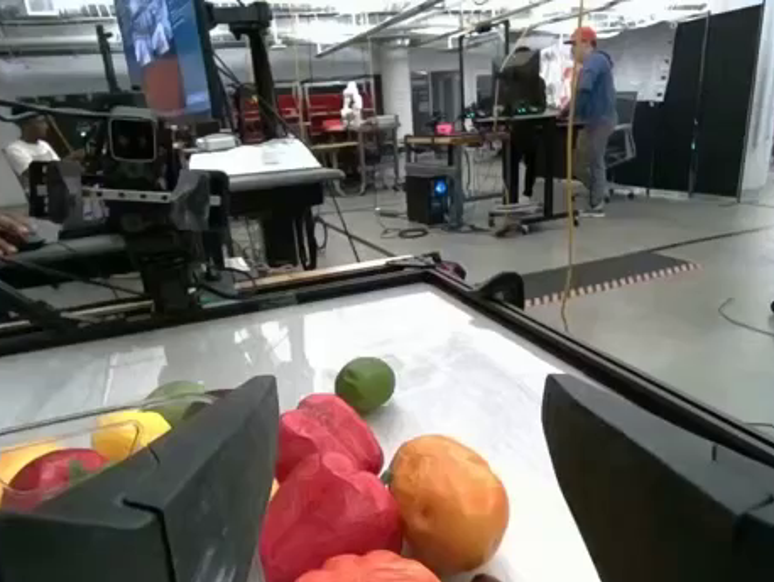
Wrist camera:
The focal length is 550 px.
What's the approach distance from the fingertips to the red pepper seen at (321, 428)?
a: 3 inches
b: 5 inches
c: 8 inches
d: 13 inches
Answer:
c
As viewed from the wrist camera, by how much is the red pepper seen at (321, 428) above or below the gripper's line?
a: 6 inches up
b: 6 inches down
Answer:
b
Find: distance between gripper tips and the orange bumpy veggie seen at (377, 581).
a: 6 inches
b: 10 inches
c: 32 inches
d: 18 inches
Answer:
a
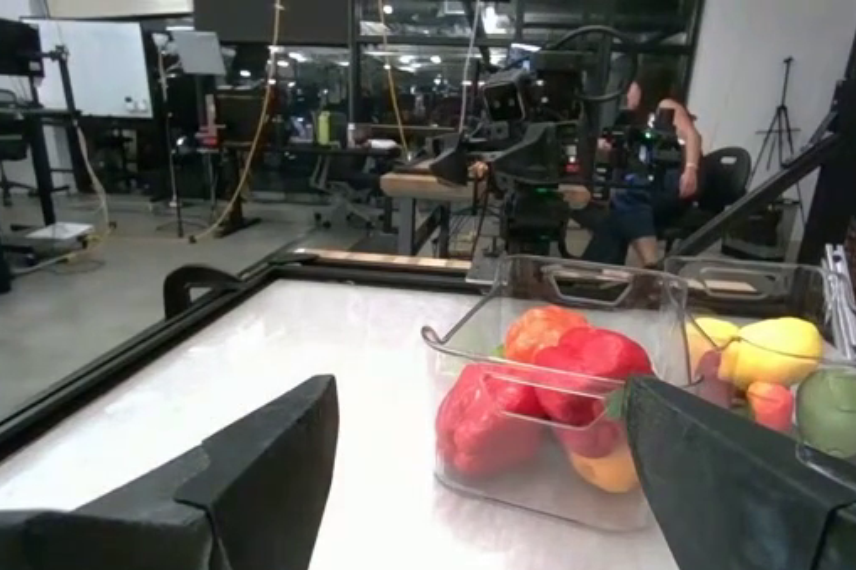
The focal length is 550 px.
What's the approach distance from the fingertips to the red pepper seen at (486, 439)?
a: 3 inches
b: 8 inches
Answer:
b
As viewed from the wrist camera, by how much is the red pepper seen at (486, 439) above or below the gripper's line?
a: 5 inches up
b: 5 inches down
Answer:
b
